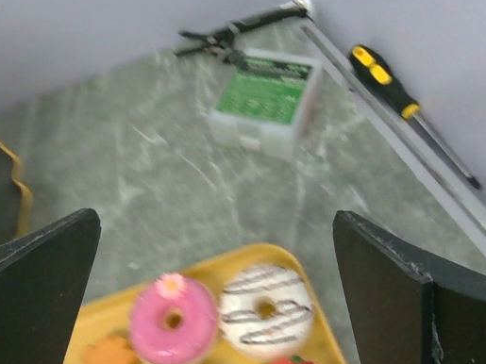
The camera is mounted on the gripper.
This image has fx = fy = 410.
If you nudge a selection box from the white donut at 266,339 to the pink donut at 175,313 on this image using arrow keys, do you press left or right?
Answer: Left
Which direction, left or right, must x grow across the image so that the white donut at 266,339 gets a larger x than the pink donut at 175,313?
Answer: Right
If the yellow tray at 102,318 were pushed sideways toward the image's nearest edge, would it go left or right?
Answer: Left
